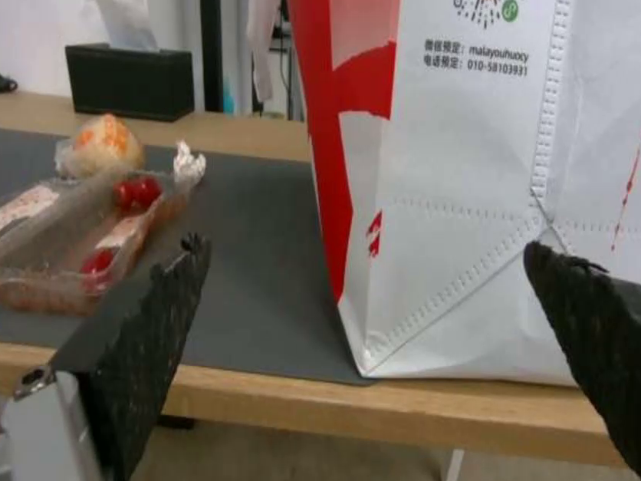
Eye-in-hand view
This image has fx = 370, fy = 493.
Camera-to-spot at pixel [231, 107] range?
(a) 3743 mm (b) 1154 mm (c) 2078 mm (d) 6741 mm
Answer: (b)
Checking: how far is the spot at pixel [367, 466] from my camera right now?
(a) 2104 mm (b) 1129 mm
Answer: (b)
Which has more distance from the camera: the spot at pixel [469, 92] or the spot at pixel [616, 392]?
(a) the spot at pixel [616, 392] (b) the spot at pixel [469, 92]
Answer: (b)
Compare the spot at pixel [359, 146] with the spot at pixel [630, 427]: which one is closer to the camera?
(a) the spot at pixel [359, 146] (b) the spot at pixel [630, 427]
Answer: (b)
What's the range from the camera to the spot at pixel [419, 271]?
(a) 409 mm (b) 246 mm
Answer: (b)
